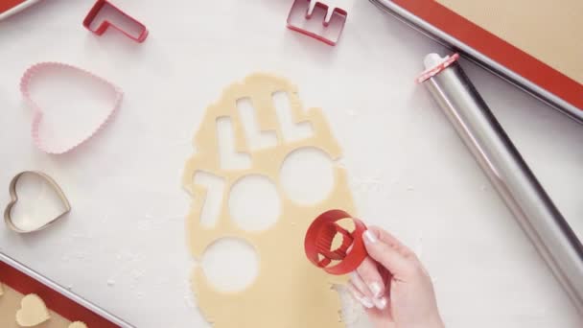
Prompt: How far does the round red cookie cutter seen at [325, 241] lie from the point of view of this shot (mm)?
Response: 892 millimeters

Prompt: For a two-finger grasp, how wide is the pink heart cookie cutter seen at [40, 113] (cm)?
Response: 10.1 centimeters

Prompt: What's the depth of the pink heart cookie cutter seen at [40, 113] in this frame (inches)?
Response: 38.2 inches

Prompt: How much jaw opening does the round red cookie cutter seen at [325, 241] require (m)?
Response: 0.064 meters

